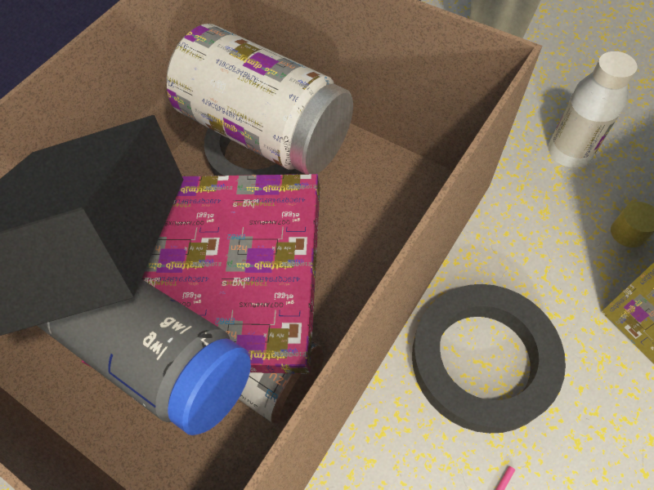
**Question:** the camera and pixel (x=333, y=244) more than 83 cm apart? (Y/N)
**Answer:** N

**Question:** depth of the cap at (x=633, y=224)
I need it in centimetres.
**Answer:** 46.7 cm

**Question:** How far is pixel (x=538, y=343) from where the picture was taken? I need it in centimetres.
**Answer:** 42.5 cm

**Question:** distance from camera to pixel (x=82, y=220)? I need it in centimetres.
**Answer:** 24.2 cm

